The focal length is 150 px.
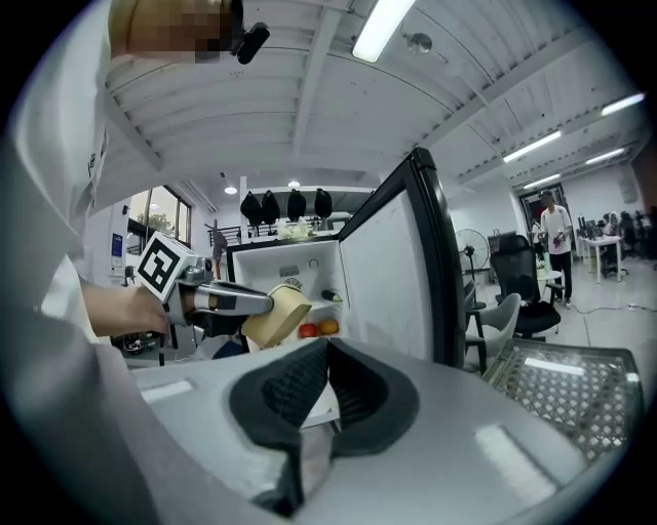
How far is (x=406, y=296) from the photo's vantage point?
237 mm

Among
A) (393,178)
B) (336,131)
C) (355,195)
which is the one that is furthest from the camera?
(336,131)

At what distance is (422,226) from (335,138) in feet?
7.961

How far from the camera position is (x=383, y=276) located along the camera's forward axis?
305mm

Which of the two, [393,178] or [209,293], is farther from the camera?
[393,178]

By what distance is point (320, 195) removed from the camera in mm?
1243

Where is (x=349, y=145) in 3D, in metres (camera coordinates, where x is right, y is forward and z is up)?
(0.309, 2.063, 1.798)

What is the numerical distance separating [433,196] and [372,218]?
6.41 inches

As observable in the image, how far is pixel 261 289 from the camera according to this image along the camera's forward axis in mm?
670

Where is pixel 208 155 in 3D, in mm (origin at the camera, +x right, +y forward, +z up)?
(-1626, 1528, 1428)

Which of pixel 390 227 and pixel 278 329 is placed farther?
pixel 390 227

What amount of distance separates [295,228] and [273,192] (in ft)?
2.621

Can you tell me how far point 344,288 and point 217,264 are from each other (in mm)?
1167

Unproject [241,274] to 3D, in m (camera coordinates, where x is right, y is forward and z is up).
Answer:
(-0.308, 0.500, -0.047)

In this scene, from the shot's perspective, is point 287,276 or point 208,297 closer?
point 208,297

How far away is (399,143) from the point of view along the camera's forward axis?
6.763 ft

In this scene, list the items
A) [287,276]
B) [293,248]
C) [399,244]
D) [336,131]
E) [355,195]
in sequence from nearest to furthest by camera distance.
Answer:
[399,244], [293,248], [287,276], [355,195], [336,131]

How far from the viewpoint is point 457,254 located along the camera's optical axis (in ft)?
0.479

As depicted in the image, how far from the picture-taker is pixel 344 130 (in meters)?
1.761

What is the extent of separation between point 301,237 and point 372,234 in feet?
0.961

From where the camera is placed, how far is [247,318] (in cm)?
21.4

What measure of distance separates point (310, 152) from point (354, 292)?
2297 millimetres

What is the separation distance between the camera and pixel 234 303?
178mm
